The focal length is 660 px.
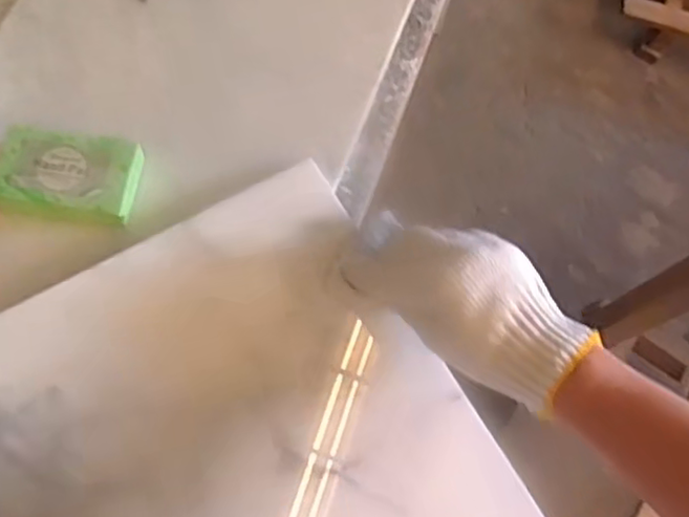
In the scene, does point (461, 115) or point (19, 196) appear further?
point (461, 115)

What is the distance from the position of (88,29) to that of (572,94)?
1222mm

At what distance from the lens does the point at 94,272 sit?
1.379 ft

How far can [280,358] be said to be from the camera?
44.1cm

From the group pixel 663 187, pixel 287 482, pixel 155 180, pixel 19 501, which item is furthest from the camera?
pixel 663 187

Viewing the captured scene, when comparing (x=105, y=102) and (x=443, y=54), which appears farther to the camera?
(x=443, y=54)

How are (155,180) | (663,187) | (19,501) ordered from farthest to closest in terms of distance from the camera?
(663,187), (155,180), (19,501)

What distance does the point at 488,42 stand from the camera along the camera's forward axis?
1511mm

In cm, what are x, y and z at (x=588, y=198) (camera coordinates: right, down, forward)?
(50.2, -12.5, 141.1)

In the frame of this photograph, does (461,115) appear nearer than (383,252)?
No

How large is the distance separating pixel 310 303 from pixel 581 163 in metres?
1.139

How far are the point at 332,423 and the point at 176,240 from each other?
16.0 cm

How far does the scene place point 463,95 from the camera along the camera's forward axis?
1.494m

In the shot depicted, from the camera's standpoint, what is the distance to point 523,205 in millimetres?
1444

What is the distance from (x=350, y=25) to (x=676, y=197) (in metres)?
1.093

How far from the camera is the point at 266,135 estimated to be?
1.664 ft

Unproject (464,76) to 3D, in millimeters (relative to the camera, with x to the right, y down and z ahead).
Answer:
(264, -410, 1502)

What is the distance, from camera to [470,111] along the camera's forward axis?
4.876 feet

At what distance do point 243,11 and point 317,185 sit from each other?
164 millimetres

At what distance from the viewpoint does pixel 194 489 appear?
41.1 centimetres

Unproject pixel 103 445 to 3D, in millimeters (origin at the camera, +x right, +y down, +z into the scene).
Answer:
(-149, 114, 400)

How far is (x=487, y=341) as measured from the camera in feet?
1.307

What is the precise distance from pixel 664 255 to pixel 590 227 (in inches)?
5.63
